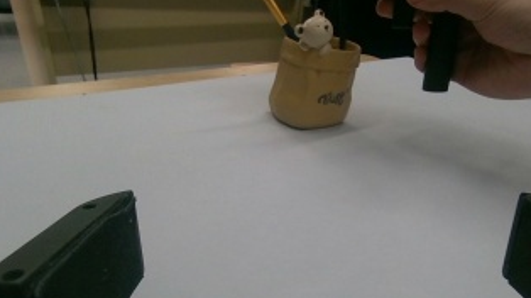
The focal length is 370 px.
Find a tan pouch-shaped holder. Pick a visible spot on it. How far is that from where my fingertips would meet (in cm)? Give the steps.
Where the fingertips would meet: at (316, 206), depth ≈ 11.2 cm
Tan pouch-shaped holder: at (310, 95), depth ≈ 34.5 cm
Ahead = object depth - fingertip depth = 34.5 - 11.2 = 23.3 cm
Right of the fingertips ≈ 1.5 cm
Down from the fingertips ≈ -10.0 cm
Total distance = √(ahead² + right² + down²) = √(23.3² + 1.5² + (-10.0)²) = 25.4 cm
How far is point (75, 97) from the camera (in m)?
0.363
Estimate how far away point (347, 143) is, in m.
0.354
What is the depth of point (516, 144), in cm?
40.6
